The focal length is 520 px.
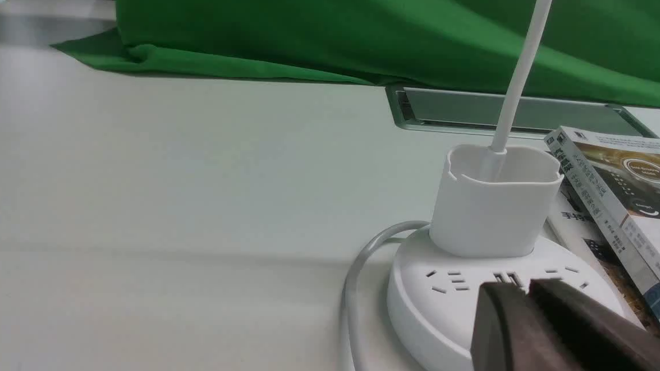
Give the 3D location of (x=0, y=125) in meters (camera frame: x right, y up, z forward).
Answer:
(-0.300, 0.055, 0.473)

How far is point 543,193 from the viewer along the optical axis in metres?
0.29

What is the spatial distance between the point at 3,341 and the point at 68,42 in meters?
0.49

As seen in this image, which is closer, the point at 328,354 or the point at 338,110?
the point at 328,354

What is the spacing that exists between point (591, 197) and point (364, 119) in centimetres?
23.1

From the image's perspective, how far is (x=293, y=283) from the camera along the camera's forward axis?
0.33 m

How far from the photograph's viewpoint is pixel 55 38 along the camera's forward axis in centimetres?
66.7

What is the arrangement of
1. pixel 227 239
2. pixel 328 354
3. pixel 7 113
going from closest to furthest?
pixel 328 354 → pixel 227 239 → pixel 7 113

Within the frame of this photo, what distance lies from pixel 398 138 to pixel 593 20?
269mm

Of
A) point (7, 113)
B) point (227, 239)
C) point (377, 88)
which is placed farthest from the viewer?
point (377, 88)

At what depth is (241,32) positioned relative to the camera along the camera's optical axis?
0.61 m

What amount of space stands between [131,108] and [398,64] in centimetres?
29.8

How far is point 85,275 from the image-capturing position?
1.064 ft

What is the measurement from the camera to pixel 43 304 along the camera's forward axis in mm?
302

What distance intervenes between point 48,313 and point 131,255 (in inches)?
2.41

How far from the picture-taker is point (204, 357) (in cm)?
28.0

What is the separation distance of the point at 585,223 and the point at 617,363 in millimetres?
352

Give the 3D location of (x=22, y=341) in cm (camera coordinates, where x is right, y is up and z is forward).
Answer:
(-16.6, -8.4, 28.0)

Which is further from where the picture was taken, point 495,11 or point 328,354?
point 495,11

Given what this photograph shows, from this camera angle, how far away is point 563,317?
0.328ft

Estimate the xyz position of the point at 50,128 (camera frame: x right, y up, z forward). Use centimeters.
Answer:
(-25.5, 5.2, 47.4)

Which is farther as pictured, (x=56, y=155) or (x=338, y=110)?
(x=338, y=110)

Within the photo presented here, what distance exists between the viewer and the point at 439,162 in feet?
1.57
